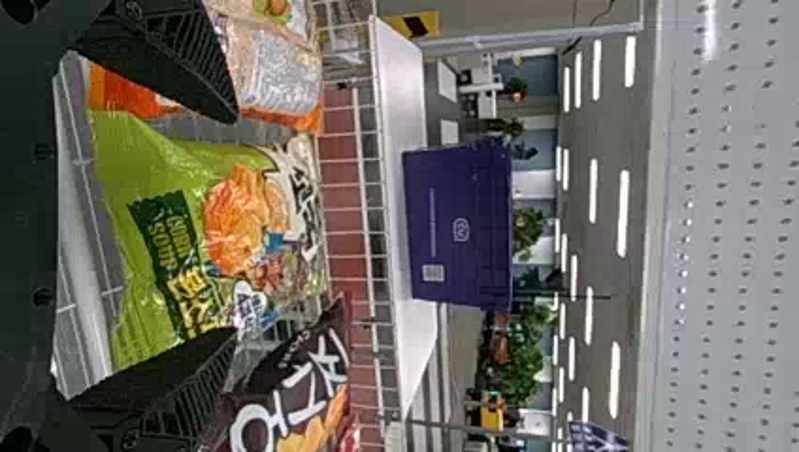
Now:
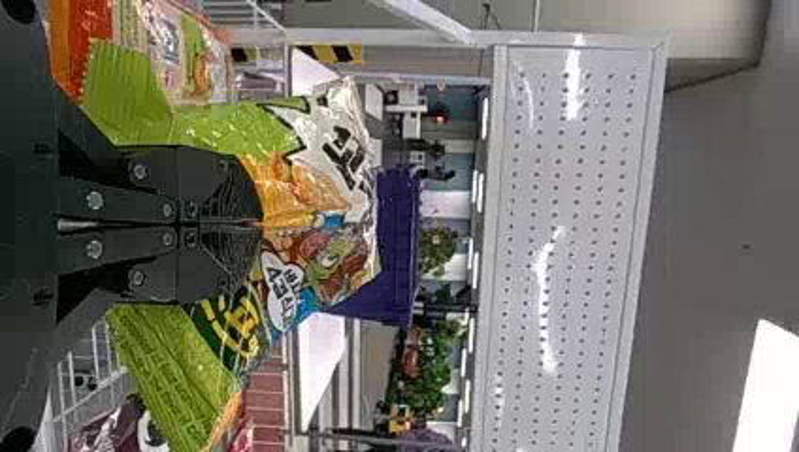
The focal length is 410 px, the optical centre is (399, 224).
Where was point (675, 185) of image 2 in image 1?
out of view
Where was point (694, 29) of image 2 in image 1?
out of view
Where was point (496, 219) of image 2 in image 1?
[665, 160]
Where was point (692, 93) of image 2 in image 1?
out of view
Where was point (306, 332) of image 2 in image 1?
[399, 319]
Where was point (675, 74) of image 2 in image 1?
out of view
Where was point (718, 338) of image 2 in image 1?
out of view
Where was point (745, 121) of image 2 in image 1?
out of view
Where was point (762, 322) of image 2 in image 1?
out of view
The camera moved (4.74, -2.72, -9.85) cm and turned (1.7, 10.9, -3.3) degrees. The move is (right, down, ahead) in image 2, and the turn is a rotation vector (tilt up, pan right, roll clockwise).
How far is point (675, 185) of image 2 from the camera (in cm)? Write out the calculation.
Match in image 1: out of view, so can't triangulate
Depth by eye ≈ 248.5 cm
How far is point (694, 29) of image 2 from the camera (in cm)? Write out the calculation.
Match in image 1: out of view, so can't triangulate
Depth by eye ≈ 187.7 cm
